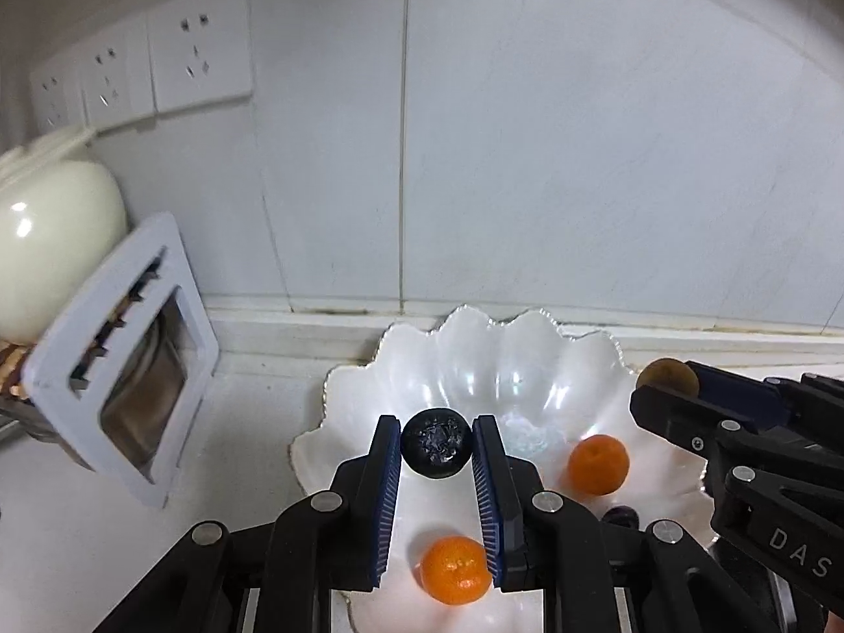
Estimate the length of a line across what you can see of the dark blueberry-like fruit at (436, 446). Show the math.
Physical size ≈ 2.2 cm
Edges: (436, 408), (436, 478)
Size in pixels = 478 - 408 = 70 px
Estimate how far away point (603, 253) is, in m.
0.316
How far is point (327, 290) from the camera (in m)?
0.345
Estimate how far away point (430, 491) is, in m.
0.271
